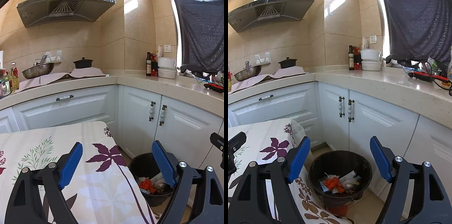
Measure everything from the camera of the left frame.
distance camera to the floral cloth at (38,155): 10.5 inches
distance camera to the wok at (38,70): 24.0 inches
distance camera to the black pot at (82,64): 33.5 inches
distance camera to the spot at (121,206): 5.7 inches
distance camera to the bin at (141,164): 19.4 inches
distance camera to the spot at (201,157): 13.0 inches
